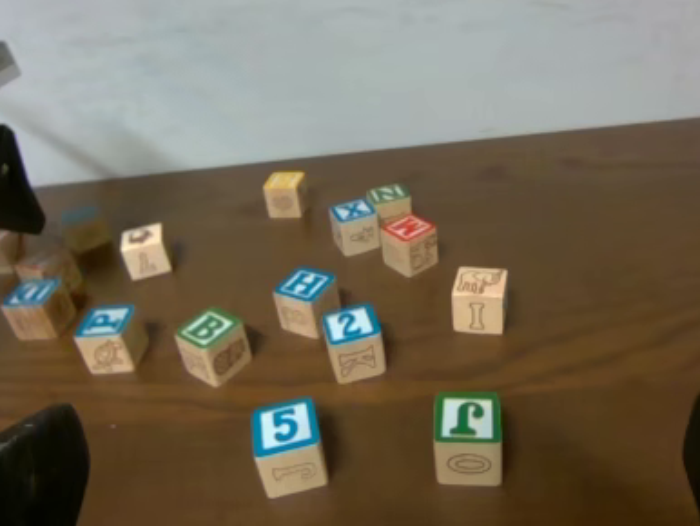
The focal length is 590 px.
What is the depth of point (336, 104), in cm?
60.1
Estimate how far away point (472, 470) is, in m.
0.268
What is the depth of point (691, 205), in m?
0.464
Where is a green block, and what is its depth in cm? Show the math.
Position in the image: (466, 412)
Opposite edges: (434, 417), (499, 417)
Apparent span = 499 − 434 = 65 px
True span ≈ 3.0 cm
Distance from the camera = focal length × true span ÷ apparent span = 590 × 3.0 ÷ 65 = 27.2 cm
